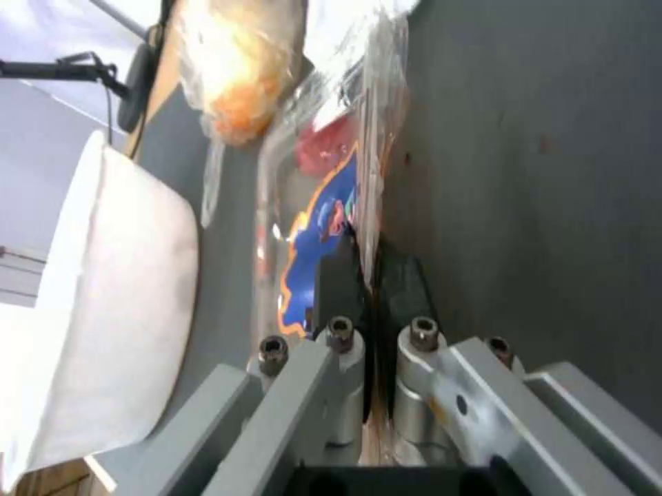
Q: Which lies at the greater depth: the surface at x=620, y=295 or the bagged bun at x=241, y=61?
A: the bagged bun at x=241, y=61
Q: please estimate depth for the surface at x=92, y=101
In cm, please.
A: 101.8 cm
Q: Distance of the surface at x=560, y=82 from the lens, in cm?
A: 12.1 cm
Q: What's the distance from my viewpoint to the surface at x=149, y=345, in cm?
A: 25.7 cm
